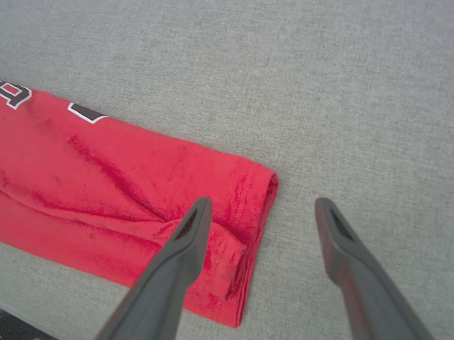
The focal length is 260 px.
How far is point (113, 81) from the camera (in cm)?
22.4
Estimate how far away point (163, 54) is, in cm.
22.2
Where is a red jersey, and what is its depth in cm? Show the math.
Location: (79, 176)
Edge pixels: (50, 260), (103, 115)
Size in the image = sqrt((103 - 50)^2 + (260 - 115)^2) = 154 px
Actual size ≈ 12.4 cm
Distance = focal length * actual size / size in the image = 260 * 12.4 / 154 = 20.9 cm
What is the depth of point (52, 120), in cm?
20.7
